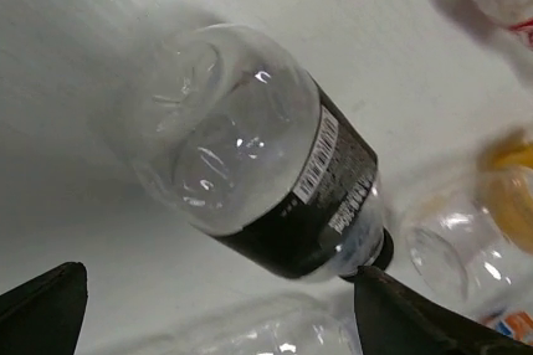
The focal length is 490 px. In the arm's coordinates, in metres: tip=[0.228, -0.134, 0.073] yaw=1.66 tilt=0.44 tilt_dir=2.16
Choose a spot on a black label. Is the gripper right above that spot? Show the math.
Black label: at (292, 240)
Going straight down, the gripper lands at: (201, 243)
Error right in the image ≈ 0.027 m
Error up in the image ≈ 0.003 m
Image right, in the arm's axes = (cos(yaw), sin(yaw)) = (cos(1.66), sin(1.66)) = (-0.089, 0.996)
Image up, in the arm's axes = (-sin(yaw), cos(yaw)) = (-0.996, -0.089)
Move = error right × image right + error up × image up = 0.027 × (-0.089, 0.996) + 0.003 × (-0.996, -0.089) = (-0.005, 0.027) m
New position = tip + move = (0.228, -0.134) + (-0.005, 0.027) = (0.223, -0.107) m
Distance to move = √((-0.005)² + 0.027²) = 0.027 m
Lined up (within 0.02 m)? 0.027 ≥ 0.02, so no
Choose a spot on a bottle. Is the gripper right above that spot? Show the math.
Bottle: at (235, 138)
Going straight down, the gripper lands at: (201, 243)
Error right in the image ≈ 0.013 m
Error up in the image ≈ 0.036 m
Image right, in the arm's axes = (cos(yaw), sin(yaw)) = (cos(1.66), sin(1.66)) = (-0.089, 0.996)
Image up, in the arm's axes = (-sin(yaw), cos(yaw)) = (-0.996, -0.089)
Move = error right × image right + error up × image up = 0.013 × (-0.089, 0.996) + 0.036 × (-0.996, -0.089) = (-0.037, 0.010) m
New position = tip + move = (0.228, -0.134) + (-0.037, 0.010) = (0.191, -0.124) m
Distance to move = √((-0.037)² + 0.010²) = 0.038 m
Lined up (within 0.02 m)? 0.038 ≥ 0.02, so no
